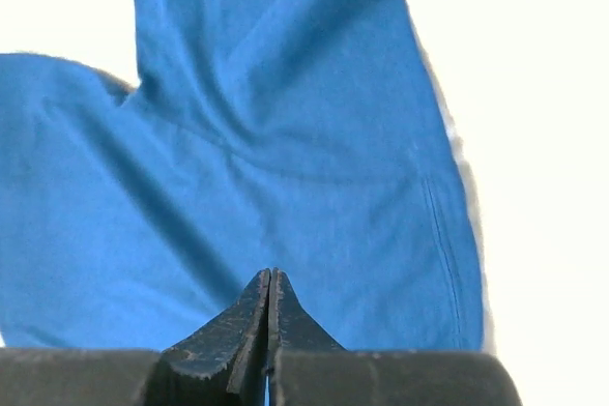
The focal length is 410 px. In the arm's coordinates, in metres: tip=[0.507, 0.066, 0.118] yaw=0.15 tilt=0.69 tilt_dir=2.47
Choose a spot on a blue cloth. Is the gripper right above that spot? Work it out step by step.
Blue cloth: at (279, 140)
Where the gripper would land: (363, 204)
Gap right in the picture ≈ -0.053 m
Gap up in the picture ≈ 0.031 m
Picture right, in the arm's axes = (cos(yaw), sin(yaw)) = (cos(0.15), sin(0.15)) = (0.989, 0.149)
Picture up, in the arm's axes = (-sin(yaw), cos(yaw)) = (-0.149, 0.989)
Move = gap right × picture right + gap up × picture up = -0.053 × (0.989, 0.149) + 0.031 × (-0.149, 0.989) = (-0.057, 0.023) m
Goal = tip + move = (0.507, 0.066) + (-0.057, 0.023) = (0.450, 0.089) m
Length of the move = √((-0.057)² + 0.023²) = 0.061 m
Lined up (within 0.02 m)? 0.061 ≥ 0.02, so no
